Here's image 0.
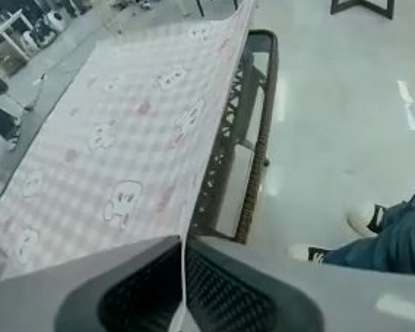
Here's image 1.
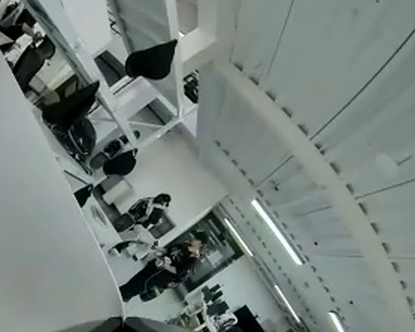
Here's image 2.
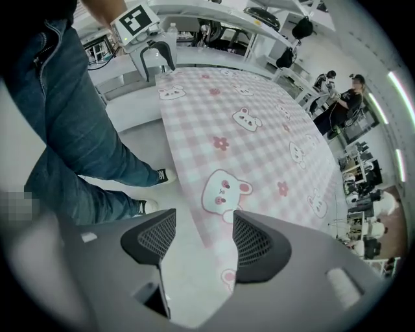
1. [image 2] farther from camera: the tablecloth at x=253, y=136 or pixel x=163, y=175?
pixel x=163, y=175
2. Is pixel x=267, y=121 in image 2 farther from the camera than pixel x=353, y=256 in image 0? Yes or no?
no
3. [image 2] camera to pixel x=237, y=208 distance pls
roughly 14.7 centimetres
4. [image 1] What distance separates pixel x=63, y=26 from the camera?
roughly 59.1 centimetres
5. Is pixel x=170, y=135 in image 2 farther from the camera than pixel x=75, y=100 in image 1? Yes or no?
no
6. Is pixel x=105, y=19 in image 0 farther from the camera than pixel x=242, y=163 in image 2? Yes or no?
yes
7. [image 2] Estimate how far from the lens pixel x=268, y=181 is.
roughly 17.8 centimetres
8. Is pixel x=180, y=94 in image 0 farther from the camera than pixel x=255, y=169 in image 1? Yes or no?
no
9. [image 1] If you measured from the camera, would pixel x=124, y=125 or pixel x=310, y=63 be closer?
pixel x=124, y=125
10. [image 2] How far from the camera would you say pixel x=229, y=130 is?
roughly 21.2 centimetres
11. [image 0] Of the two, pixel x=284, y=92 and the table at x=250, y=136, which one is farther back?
pixel x=284, y=92
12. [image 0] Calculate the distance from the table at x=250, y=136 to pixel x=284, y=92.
roughly 95.8 centimetres
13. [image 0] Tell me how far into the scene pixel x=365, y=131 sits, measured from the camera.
roughly 96.7 centimetres
